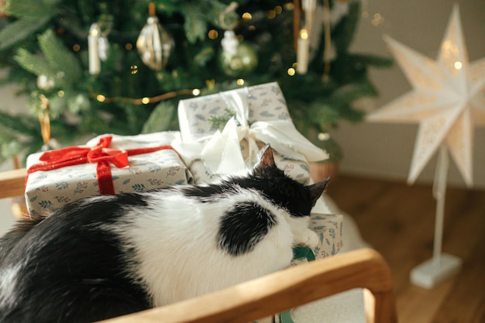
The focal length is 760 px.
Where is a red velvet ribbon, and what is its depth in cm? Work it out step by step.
Position in the image: (94, 157)
Endpoints: (27, 170), (174, 149)
Apparent span = sqrt((174 - 27)^2 + (170 - 149)^2) = 148 px
Actual span: about 22.6 cm
Distance = focal length * actual span / apparent span = 760 * 22.6 / 148 = 116.1 cm
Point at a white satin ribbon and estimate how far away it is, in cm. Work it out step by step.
Position in the image: (253, 132)
Endpoints: (204, 140), (326, 152)
Apparent span = sqrt((326 - 204)^2 + (152 - 140)^2) = 123 px
Actual span: about 19.1 cm
Distance = focal length * actual span / apparent span = 760 * 19.1 / 123 = 118.0 cm
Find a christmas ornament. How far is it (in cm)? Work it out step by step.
Position in the image: (154, 42)
Endpoints: (150, 4), (156, 70)
Apparent span = sqrt((156 - 150)^2 + (70 - 4)^2) = 66 px
Actual span: about 13.5 cm
Distance = focal length * actual span / apparent span = 760 * 13.5 / 66 = 155.5 cm
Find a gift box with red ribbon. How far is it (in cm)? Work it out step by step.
Position in the image: (103, 169)
Endpoints: (25, 184), (177, 155)
Apparent span = sqrt((177 - 25)^2 + (184 - 155)^2) = 155 px
Actual span: about 23.1 cm
Distance = focal length * actual span / apparent span = 760 * 23.1 / 155 = 113.3 cm
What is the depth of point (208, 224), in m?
1.005
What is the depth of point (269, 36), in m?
1.831
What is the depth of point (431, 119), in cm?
185.5
